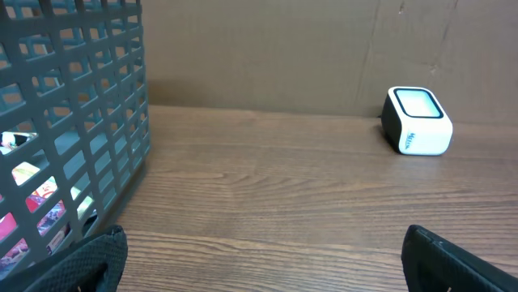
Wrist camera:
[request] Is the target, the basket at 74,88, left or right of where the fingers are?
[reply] Left.
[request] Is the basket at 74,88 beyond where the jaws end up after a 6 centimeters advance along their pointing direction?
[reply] Yes.
